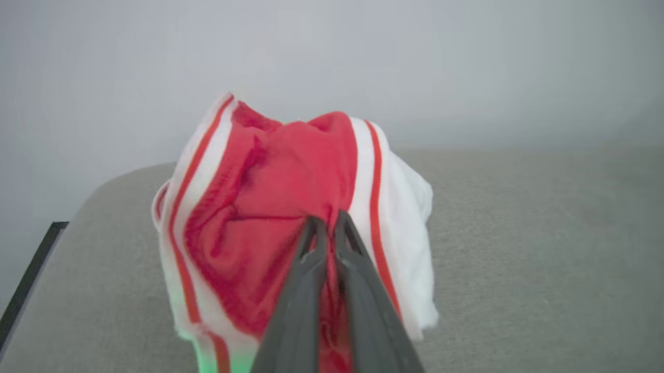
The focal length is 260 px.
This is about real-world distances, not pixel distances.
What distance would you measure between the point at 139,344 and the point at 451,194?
332 mm

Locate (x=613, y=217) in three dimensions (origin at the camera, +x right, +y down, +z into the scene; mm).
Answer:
(352, 48, 299)

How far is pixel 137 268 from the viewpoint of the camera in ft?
0.759

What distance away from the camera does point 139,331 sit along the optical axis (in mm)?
200

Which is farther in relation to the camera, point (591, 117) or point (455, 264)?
point (591, 117)

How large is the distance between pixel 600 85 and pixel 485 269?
0.408m

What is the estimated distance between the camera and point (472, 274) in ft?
0.790

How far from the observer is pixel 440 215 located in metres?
0.283

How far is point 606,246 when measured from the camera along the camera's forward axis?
27.0 centimetres

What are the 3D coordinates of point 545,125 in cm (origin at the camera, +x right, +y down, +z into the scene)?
(39.5, -9.9, 45.7)

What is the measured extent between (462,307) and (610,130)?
0.542 meters

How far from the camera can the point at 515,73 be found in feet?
1.237

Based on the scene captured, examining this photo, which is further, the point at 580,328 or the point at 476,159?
the point at 476,159

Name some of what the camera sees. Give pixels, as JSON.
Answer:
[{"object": "garment", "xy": [270, 197]}]

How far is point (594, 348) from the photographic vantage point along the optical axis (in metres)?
0.203

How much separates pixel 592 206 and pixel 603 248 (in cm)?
6.4

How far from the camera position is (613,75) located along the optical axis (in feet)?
1.246
